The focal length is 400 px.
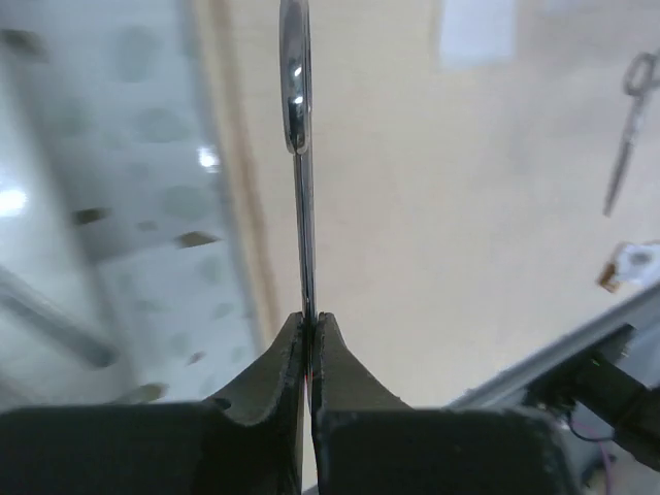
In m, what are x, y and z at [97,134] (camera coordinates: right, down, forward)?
(-0.086, -0.042, 0.143)

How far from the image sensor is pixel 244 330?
0.219 m

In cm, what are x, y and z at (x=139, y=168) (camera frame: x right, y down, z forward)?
(-7.7, -3.2, 15.5)

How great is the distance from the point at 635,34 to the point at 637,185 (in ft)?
0.504

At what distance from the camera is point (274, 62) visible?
0.518 ft

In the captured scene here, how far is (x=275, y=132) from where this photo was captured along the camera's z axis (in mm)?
171

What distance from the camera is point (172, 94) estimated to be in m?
0.149

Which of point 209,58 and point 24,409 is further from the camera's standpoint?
point 209,58

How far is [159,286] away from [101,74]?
8.9 centimetres

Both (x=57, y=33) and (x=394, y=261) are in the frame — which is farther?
(x=394, y=261)

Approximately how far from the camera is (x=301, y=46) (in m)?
0.081

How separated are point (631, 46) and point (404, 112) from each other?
18.9cm

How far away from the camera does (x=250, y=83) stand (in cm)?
15.7

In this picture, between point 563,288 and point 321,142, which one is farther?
point 563,288

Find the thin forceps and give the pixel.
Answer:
[299, 155]

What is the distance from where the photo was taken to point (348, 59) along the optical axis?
0.172 metres

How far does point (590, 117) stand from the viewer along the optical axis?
0.280 meters

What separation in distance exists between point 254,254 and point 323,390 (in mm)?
123
